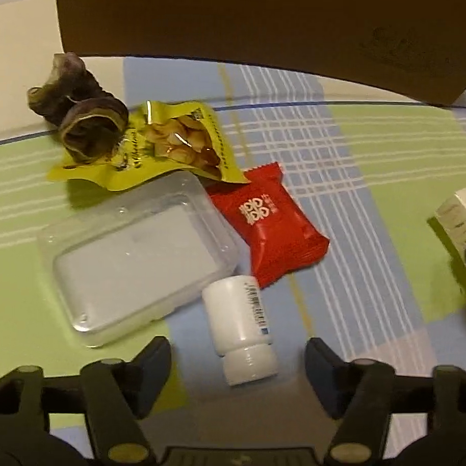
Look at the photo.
is a 5cm opening between the fingers wide enough for the small pill bottle? (yes/no)

yes

is the red snack packet left or right of the yellow nut pouch in this picture?

right

To place the yellow nut pouch at the small pill bottle, which direction across the image would it travel, left or right?

right

Where is the small pill bottle vertically in the frame compared to the yellow nut pouch, up or down?

down

The small pill bottle remains still. In the picture, must the red snack packet travel down or up to get to it?

down

